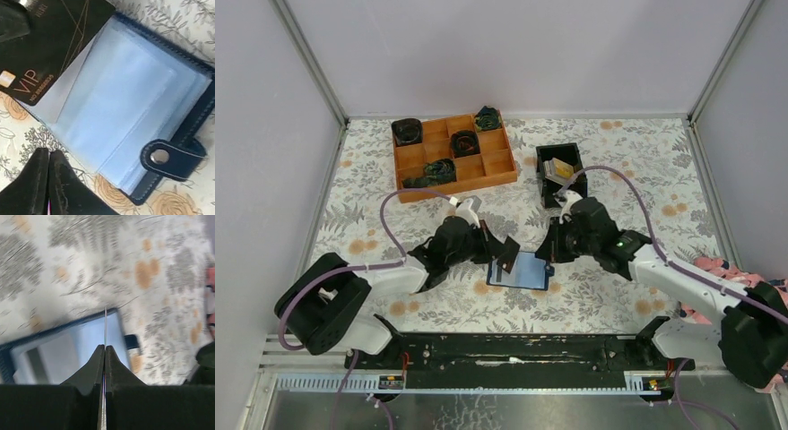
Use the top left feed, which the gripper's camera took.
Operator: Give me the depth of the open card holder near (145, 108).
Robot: approximately 24.1 centimeters
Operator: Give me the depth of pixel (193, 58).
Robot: approximately 23.4 centimeters
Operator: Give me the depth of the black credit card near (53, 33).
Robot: approximately 20.2 centimeters
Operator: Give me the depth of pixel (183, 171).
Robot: approximately 22.3 centimeters
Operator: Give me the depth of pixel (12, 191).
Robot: approximately 9.5 centimeters
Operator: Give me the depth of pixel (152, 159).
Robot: approximately 21.5 centimeters
